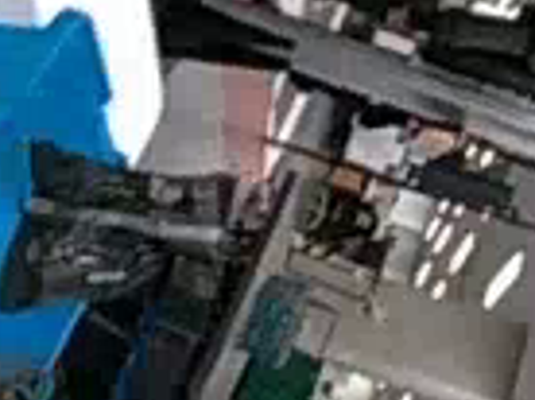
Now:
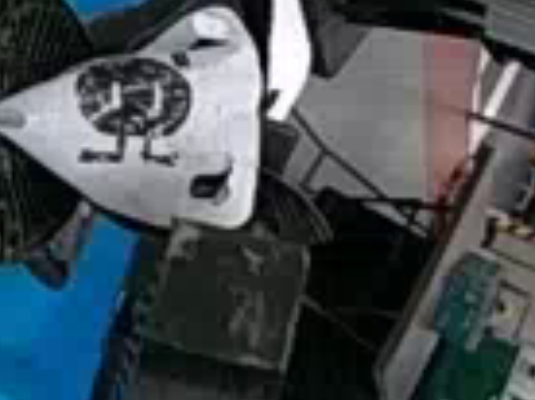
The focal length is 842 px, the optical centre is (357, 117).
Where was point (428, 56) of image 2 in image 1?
[227, 84]
